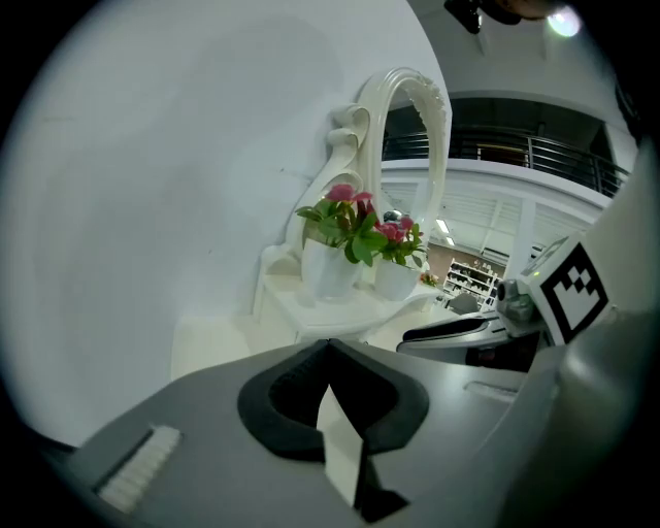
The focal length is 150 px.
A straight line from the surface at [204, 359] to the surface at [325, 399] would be 6.0 inches long.
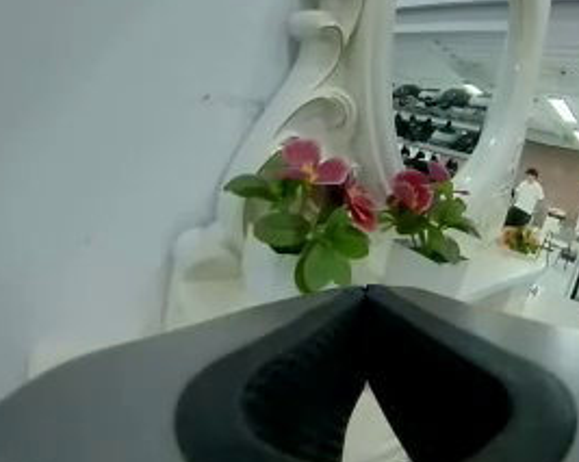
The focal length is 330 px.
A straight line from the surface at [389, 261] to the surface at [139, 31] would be 12.4 inches long.
